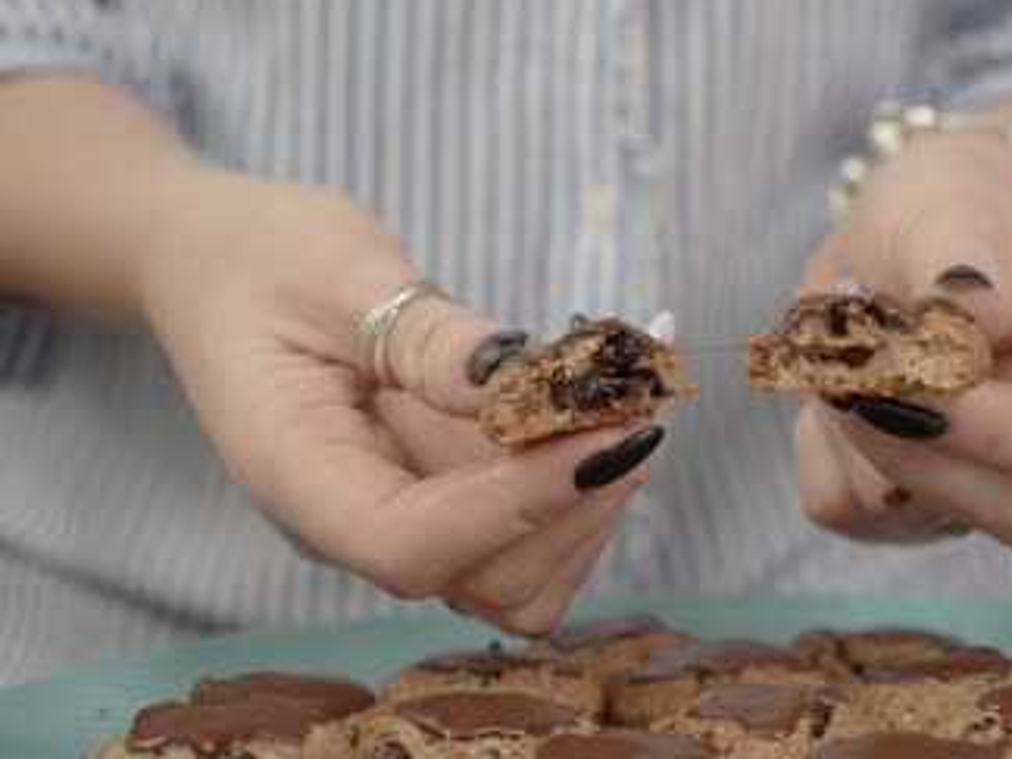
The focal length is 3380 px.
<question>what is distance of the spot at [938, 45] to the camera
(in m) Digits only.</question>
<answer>0.846</answer>
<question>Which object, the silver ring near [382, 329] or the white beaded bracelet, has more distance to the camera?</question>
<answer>white beaded bracelet</answer>
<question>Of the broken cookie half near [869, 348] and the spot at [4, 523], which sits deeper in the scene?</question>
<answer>spot at [4, 523]</answer>
